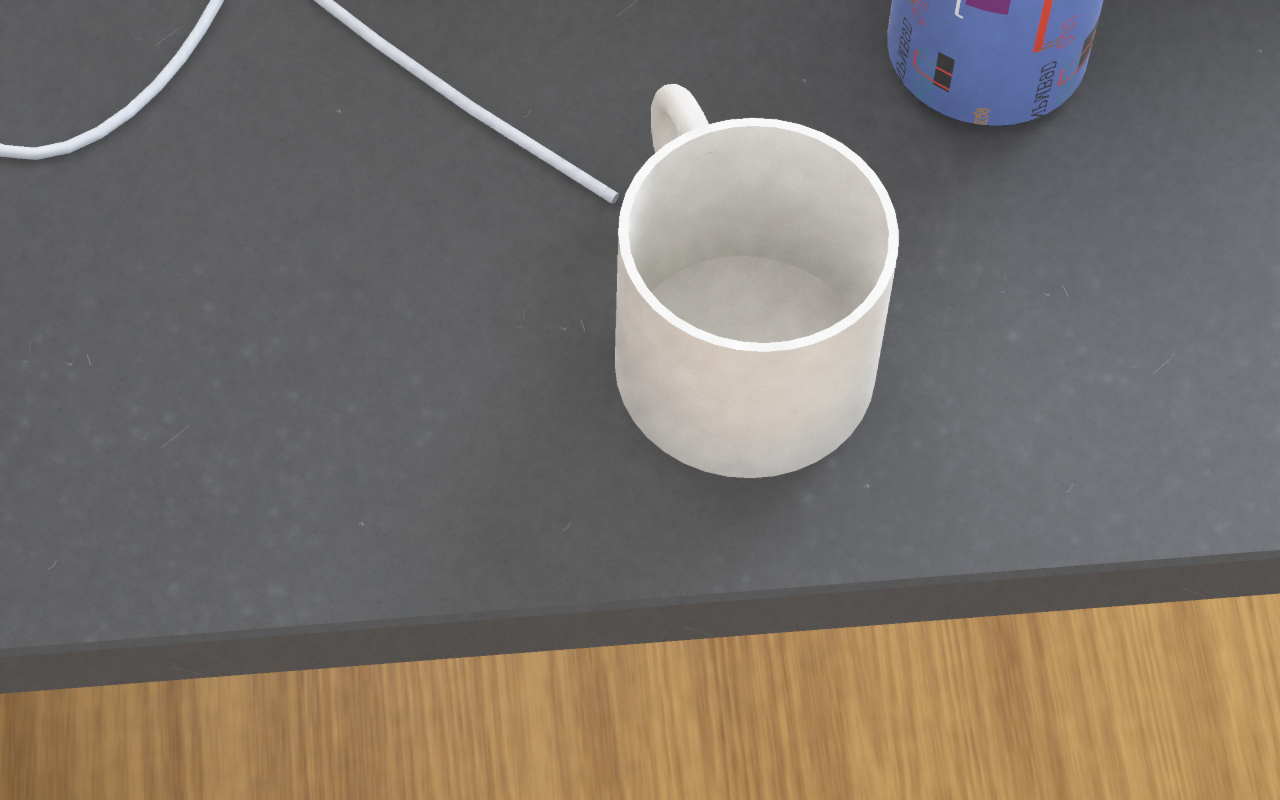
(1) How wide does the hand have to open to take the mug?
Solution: 84 millimetres
